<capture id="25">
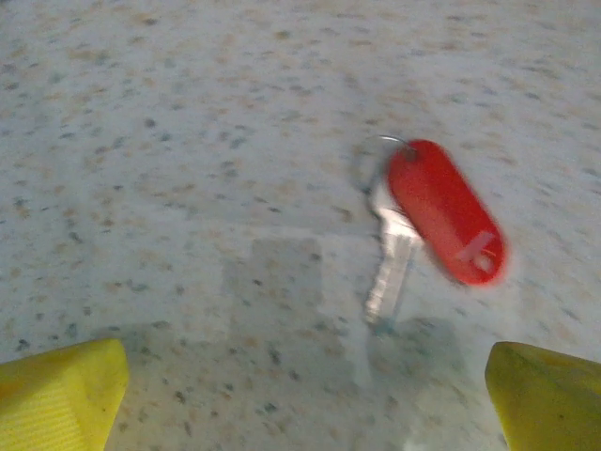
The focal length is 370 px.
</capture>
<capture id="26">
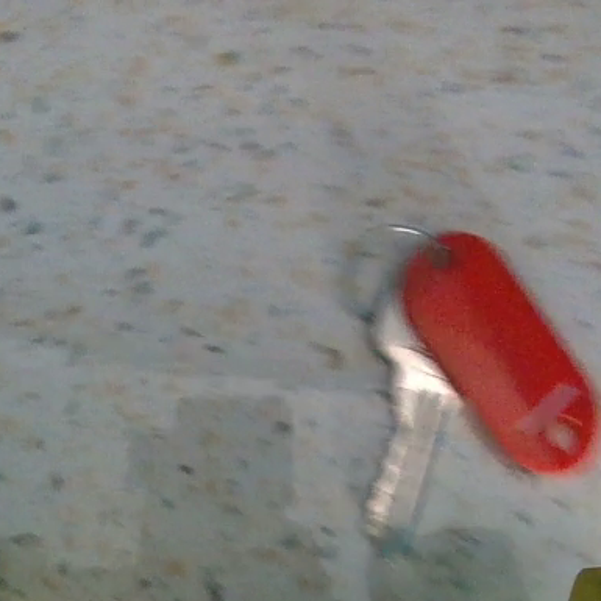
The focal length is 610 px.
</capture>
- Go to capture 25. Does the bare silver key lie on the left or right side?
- Right.
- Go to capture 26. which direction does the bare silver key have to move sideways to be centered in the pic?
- Left.
